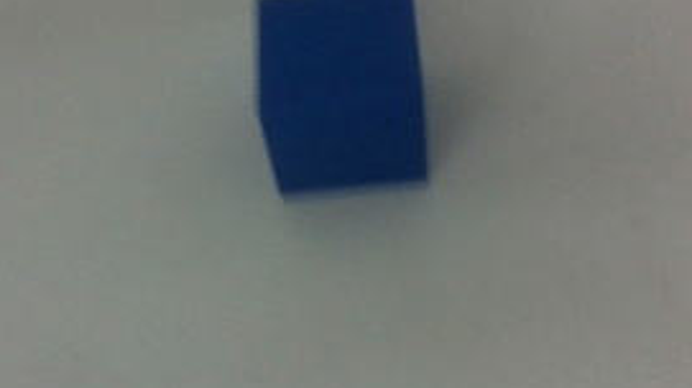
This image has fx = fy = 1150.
Is the spot at pixel 269,98 at a shallower depth than the spot at pixel 144,88?

Yes.

Okay, the spot at pixel 146,3 versus the spot at pixel 328,26: which one's closer to the camera?

The spot at pixel 328,26.

The spot at pixel 205,3 vs the spot at pixel 192,274: is the first one farther from the camera?

Yes.

Estimate how far from the lens the spot at pixel 443,57 is.

40.9 cm.

